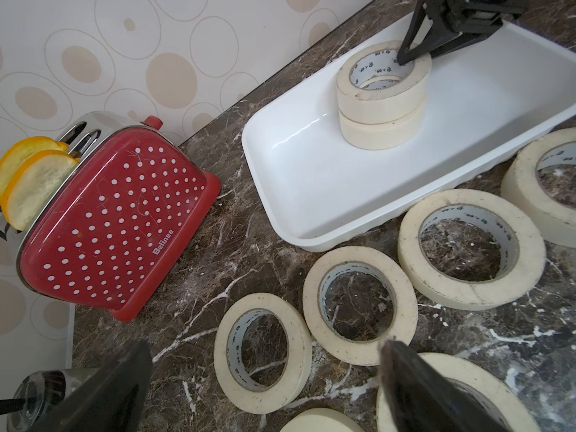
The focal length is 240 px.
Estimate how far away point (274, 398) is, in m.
0.25
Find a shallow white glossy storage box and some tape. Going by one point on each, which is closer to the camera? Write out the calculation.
Shallow white glossy storage box: at (509, 86), depth ≈ 30.7 cm
Tape: at (475, 207), depth ≈ 25.4 cm
Compare the depths: 25.4 < 30.7
Closer to the camera: tape
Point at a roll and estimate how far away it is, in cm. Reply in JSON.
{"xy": [257, 398], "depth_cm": 25.9}
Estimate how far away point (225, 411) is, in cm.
30.0
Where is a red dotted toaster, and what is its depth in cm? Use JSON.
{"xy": [106, 240], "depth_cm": 32.2}
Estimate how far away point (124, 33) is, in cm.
44.1
